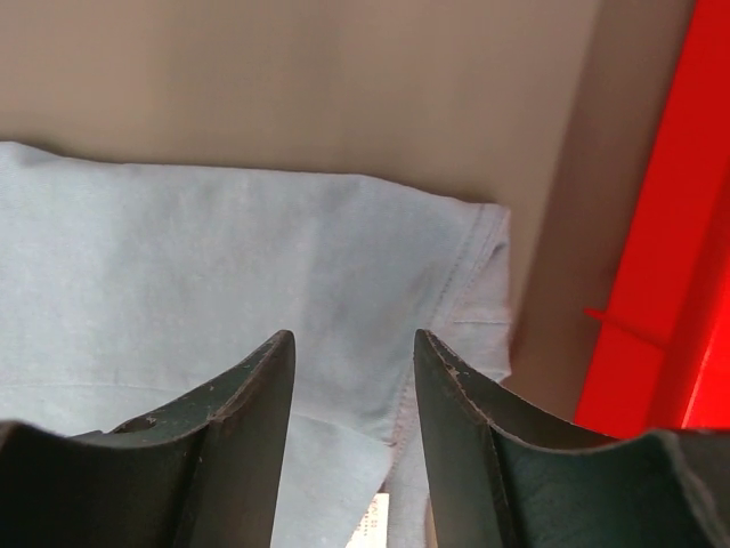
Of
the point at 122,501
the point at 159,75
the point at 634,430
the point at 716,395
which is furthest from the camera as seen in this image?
the point at 159,75

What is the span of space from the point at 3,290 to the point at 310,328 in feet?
0.41

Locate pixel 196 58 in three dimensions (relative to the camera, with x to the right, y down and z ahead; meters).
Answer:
(-0.063, -0.082, 0.167)

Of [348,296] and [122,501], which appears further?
[348,296]

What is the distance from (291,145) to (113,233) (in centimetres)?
7.8

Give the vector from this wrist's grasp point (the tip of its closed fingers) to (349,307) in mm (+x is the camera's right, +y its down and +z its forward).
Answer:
(-2, -8, 32)

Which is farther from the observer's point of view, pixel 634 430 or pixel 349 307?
pixel 349 307

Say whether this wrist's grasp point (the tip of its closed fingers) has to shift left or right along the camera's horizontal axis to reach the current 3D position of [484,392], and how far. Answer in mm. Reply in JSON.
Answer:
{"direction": "right", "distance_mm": 29}

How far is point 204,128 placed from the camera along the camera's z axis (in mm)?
170

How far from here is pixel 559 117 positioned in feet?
0.57

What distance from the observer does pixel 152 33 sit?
165 mm

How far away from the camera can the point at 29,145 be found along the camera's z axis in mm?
170

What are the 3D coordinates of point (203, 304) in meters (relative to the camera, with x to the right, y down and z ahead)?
(-0.065, 0.011, 0.179)

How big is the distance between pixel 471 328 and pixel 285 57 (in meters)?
0.13

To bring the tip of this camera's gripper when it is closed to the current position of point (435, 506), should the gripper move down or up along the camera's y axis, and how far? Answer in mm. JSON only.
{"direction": "down", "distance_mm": 35}

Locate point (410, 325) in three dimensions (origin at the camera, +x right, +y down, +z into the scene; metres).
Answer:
(0.018, 0.019, 0.180)

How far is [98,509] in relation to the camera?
42 millimetres

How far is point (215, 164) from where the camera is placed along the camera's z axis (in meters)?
0.17

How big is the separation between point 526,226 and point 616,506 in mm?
152

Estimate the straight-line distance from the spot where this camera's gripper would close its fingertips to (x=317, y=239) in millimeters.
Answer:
47

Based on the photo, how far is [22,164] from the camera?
16.9 centimetres

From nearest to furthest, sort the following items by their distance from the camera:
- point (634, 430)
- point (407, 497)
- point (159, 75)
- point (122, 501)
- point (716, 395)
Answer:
point (122, 501) < point (716, 395) < point (634, 430) < point (159, 75) < point (407, 497)

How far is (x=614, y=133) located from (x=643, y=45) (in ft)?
0.11

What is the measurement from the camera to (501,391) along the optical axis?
0.307 feet

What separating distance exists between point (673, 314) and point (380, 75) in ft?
0.42

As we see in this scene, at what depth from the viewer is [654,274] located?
0.15 metres

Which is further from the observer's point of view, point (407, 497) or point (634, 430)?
point (407, 497)
